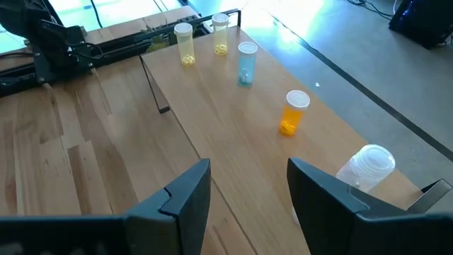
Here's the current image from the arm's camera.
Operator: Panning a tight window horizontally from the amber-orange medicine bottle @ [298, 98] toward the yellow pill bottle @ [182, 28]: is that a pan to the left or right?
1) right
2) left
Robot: 2
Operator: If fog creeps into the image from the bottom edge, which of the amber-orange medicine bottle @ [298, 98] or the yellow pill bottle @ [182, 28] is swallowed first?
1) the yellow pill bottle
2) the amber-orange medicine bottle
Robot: 2
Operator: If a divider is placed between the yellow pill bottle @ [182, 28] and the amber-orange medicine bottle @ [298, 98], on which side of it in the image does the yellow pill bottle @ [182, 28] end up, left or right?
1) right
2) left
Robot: 2
